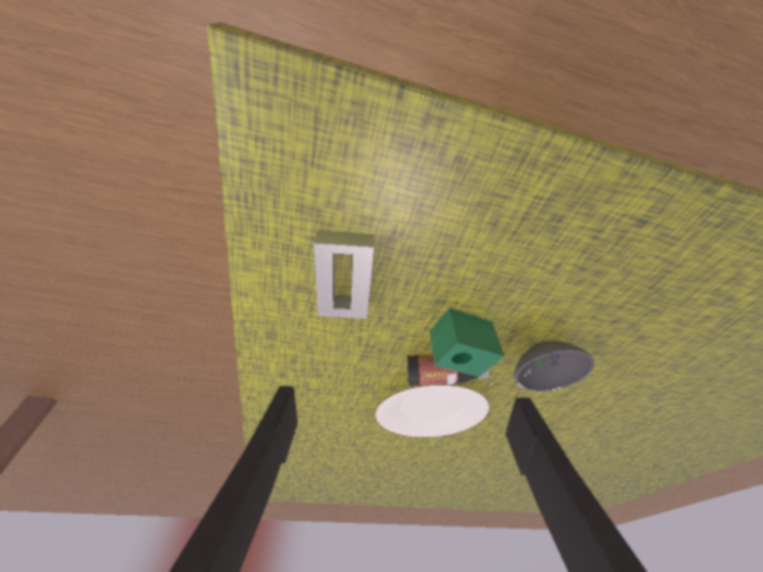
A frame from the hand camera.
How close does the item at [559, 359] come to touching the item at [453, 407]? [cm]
7.3
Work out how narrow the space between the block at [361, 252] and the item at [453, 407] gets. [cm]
18.5
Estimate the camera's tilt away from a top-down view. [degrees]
43
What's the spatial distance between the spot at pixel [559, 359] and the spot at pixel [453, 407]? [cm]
20.2
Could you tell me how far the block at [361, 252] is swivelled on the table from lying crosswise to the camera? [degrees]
84
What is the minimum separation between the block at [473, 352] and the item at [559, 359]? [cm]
5.7
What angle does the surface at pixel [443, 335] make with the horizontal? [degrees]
90
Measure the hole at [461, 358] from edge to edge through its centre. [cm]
2.5
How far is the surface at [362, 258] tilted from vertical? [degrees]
90
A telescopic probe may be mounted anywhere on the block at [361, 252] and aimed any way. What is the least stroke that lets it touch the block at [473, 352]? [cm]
9.6
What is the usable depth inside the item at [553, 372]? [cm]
3.5
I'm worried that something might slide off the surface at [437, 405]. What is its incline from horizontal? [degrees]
0
